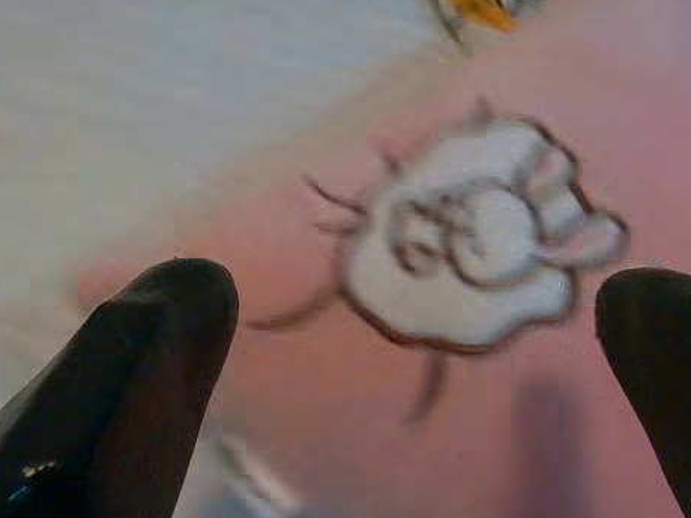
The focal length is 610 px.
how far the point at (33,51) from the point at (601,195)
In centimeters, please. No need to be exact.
Around 30 cm, point to point.
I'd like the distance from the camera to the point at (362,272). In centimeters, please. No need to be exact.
Approximately 17 cm.
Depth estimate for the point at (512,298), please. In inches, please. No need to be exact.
About 6 in from the camera.
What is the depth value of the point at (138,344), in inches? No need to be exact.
It's 3 in away.
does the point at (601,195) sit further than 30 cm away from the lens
no
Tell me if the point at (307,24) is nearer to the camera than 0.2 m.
no
